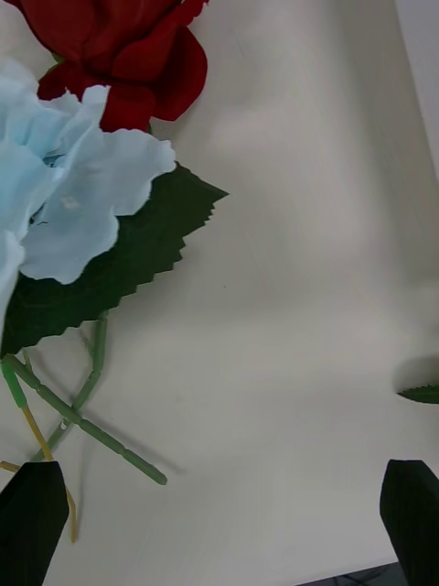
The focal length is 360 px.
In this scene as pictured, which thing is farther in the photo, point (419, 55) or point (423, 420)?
point (423, 420)

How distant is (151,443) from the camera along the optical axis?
0.737ft

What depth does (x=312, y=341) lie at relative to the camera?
0.198 meters

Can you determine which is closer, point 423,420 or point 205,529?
point 423,420

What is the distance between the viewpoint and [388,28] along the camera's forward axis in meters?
0.154

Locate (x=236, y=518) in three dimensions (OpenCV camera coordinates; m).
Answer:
(0.014, 0.150, 0.238)

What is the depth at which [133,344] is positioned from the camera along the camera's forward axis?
205mm

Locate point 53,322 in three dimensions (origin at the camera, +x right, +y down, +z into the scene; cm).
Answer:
(-5.2, 0.9, 11.6)

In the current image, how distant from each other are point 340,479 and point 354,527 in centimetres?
4.1

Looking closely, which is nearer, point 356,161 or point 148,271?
point 148,271

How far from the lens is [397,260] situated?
0.182m

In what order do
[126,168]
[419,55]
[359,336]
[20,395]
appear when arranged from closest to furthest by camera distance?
[126,168], [419,55], [359,336], [20,395]

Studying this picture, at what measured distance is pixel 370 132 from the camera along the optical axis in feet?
0.544

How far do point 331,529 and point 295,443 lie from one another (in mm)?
73

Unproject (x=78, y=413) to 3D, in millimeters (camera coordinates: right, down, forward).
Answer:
(-84, 74, 221)

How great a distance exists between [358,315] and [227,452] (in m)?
0.116

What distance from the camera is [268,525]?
237 millimetres

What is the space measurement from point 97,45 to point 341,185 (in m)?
0.119

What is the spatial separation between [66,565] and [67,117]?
0.303 metres

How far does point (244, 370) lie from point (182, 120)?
0.135 m

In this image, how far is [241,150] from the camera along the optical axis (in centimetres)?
17.2

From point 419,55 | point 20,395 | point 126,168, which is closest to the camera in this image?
point 126,168

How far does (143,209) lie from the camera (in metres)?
0.116
